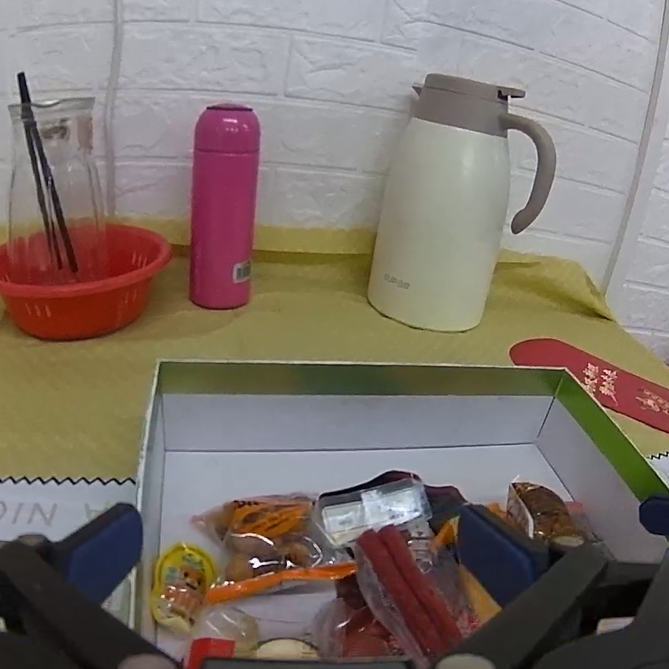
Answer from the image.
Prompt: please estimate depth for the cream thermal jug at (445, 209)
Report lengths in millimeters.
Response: 491 mm

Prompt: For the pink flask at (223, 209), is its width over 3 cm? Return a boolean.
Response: true

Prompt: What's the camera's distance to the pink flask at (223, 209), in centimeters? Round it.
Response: 49 cm

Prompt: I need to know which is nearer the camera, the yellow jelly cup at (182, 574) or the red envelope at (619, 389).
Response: the yellow jelly cup

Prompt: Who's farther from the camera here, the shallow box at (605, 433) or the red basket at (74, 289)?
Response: the red basket

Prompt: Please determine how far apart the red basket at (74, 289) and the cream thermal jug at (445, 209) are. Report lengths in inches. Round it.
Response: 13 in

